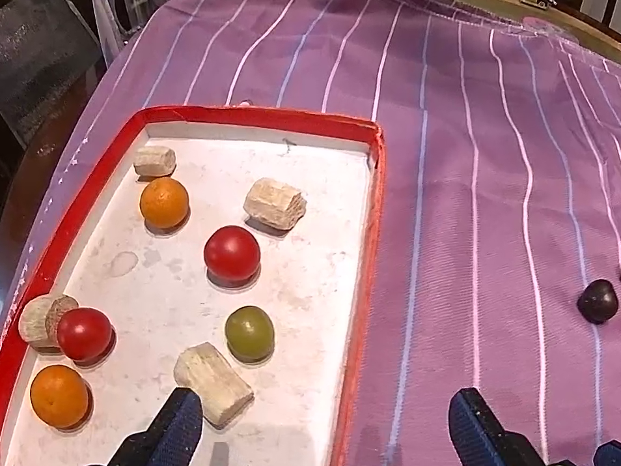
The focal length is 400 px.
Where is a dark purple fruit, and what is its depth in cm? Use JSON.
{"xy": [597, 302], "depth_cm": 21.4}
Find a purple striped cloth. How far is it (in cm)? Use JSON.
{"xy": [539, 163], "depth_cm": 28.8}
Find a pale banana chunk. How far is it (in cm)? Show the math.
Pixel: (203, 369)
Opposite edges: (183, 351), (237, 414)
Size in pixels = √((237 − 183)² + (414 − 351)²) = 83 px
Actual size ≈ 3.9 cm
Distance = focal length × actual size ÷ size in pixels = 400 × 3.9 ÷ 83 = 18.8 cm
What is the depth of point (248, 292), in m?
0.23
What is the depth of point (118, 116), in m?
0.31
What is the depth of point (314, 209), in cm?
26.3
